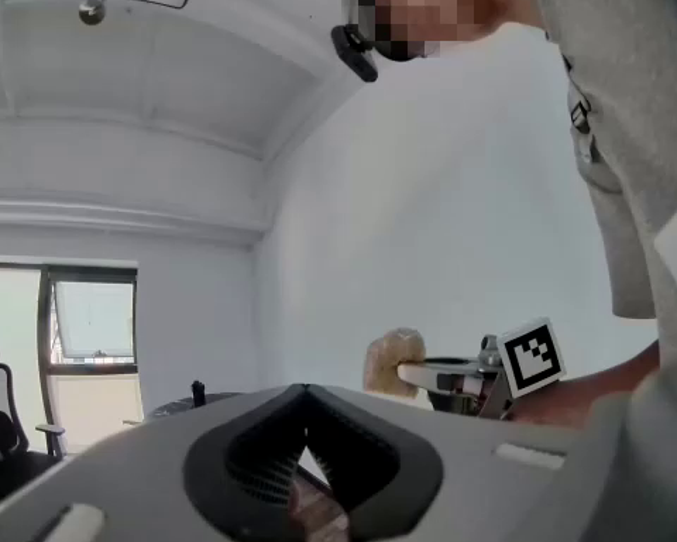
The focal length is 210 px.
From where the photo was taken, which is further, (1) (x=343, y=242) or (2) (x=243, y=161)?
(2) (x=243, y=161)

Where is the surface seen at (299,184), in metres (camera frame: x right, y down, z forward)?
(-0.276, -0.651, 1.511)

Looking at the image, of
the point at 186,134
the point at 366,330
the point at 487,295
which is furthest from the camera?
the point at 186,134

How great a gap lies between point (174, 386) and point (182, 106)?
259.4cm

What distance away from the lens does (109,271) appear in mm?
1232

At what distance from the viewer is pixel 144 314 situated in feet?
4.052

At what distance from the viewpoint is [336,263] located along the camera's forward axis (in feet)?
3.856

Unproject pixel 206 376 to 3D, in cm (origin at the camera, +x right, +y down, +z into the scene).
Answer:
(-109.1, 89.6, 146.0)

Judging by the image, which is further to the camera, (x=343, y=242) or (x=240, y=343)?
(x=240, y=343)

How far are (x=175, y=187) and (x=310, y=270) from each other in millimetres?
1529

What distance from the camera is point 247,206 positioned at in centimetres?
205.7

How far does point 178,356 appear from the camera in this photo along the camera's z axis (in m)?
1.342

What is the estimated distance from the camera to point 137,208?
102.9 cm

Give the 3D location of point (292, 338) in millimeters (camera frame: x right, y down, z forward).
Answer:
(-314, 471, 1418)

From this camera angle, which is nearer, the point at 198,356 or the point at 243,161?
the point at 198,356

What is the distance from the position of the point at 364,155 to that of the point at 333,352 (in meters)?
1.075

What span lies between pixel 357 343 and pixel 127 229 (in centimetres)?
173.4

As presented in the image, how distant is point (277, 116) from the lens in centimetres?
195.6

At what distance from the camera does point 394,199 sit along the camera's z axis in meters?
0.940

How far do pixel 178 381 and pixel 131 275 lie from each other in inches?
41.58

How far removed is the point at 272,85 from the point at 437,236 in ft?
6.806

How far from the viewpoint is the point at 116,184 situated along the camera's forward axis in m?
1.147

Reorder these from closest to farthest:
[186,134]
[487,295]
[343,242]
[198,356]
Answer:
[487,295], [343,242], [198,356], [186,134]
